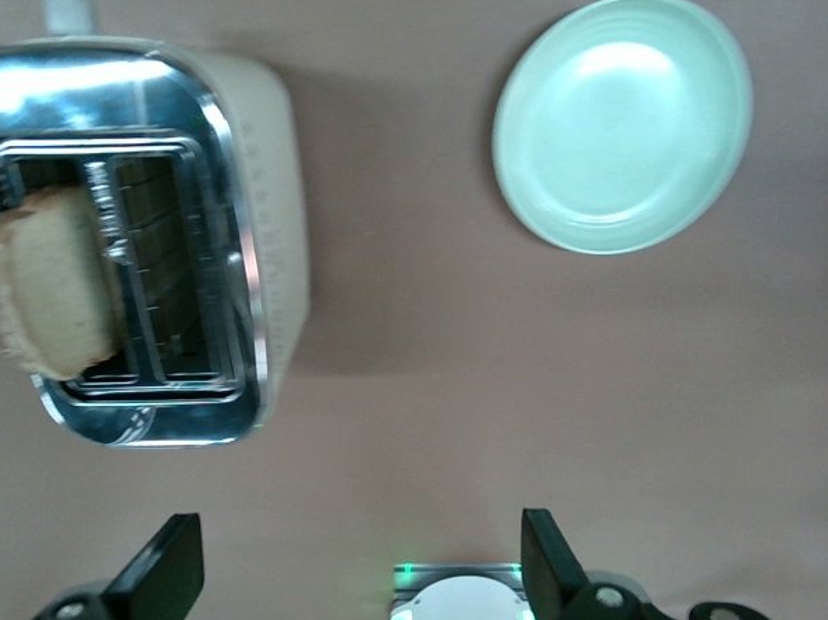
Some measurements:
After a pan to centre the mint-green plate @ x=622, y=121 that goes twice as far as needed, on which side of centre does the mint-green plate @ x=622, y=121 end up, left or right?
left
If you stood behind the camera looking the way it points, which hand would be on the side of the bread slice @ x=48, y=284: left or right?
left
Would a coin placed midway between the toaster @ x=177, y=138 and the bread slice @ x=48, y=284 be on the left of the bread slice @ x=48, y=284 in the photo?
no
